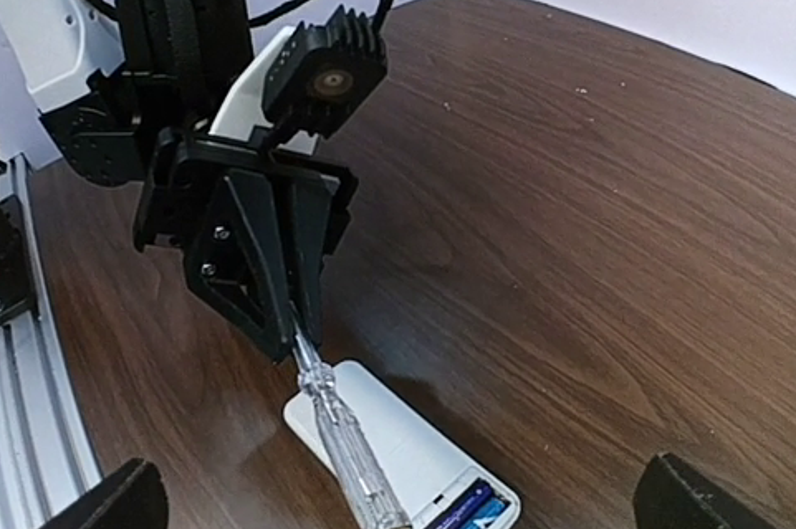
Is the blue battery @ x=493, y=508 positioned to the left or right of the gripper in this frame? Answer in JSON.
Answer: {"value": "right"}
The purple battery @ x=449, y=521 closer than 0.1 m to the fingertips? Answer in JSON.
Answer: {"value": false}
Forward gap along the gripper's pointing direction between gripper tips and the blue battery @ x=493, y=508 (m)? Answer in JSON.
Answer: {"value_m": 0.095}
